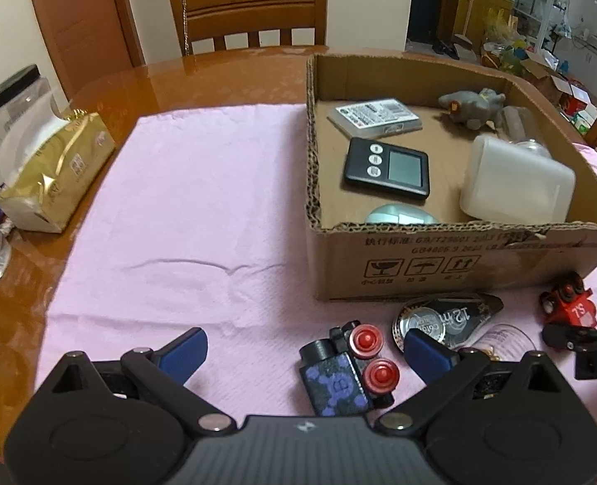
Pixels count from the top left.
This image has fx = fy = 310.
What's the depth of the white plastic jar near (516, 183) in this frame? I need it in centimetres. 17.9 cm
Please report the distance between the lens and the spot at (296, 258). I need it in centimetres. 21.6 cm
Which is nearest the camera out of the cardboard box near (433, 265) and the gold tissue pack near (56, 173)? the cardboard box
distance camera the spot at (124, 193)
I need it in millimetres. 265 mm
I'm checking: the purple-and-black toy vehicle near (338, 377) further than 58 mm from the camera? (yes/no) yes
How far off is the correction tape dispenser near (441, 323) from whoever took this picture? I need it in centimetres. 17.3 cm
